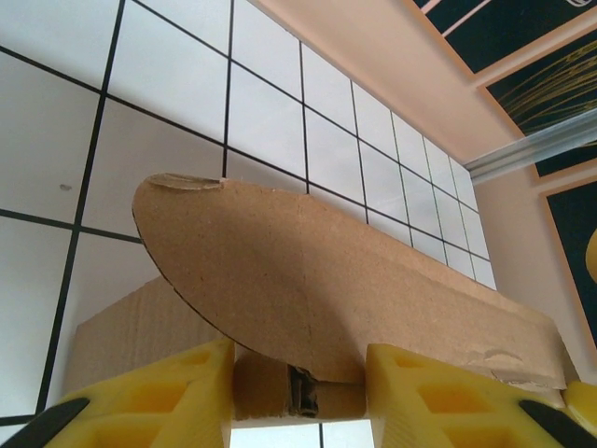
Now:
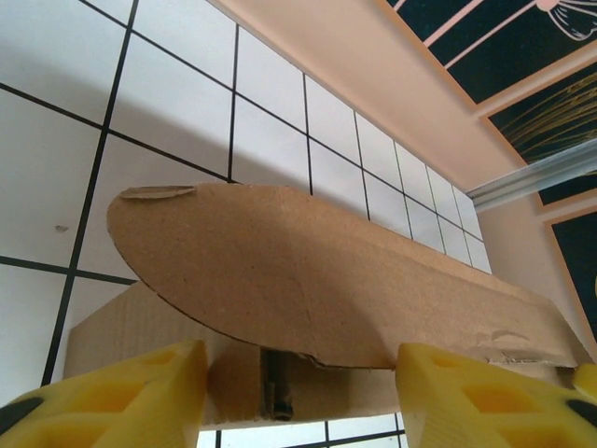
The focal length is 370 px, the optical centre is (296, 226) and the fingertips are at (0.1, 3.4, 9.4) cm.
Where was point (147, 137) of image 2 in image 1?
[144, 102]
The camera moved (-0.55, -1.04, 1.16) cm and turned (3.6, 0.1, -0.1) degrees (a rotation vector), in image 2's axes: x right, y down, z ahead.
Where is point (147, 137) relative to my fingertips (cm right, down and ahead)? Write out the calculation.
Same point in image 1: (144, 102)
Lens distortion: small
Without the rotation = (144, 102) rotated by (-3.6, -0.1, 0.1) degrees = (146, 127)
Disparity in y = 127 - 137 = -10 px
Pixels from centre = 127 - 226 = -99 px
Depth = (focal length * move down - pixels from centre * move ahead) / disparity = (370 * (-1.04) - (-99) * 1.16) / (-10) = (-384.8 - (-114.84)) / (-10) = -269.96 / (-10) = 27.0 cm
Right of the camera = (x - centre x) * depth / focal length = (147 - 296) * 27.0 / 370 = -10.9 cm
Down from the camera = (y - centre y) * depth / focal length = (137 - 226) * 27.0 / 370 = -6.5 cm
From the fingertips = (right, down, depth) - fingertips = (-10.9, -6.5, 27.0) - (0.1, 3.4, 9.4) = (-11.0, -9.9, 17.6) cm
If I closed now, would that point be between the fingertips? no
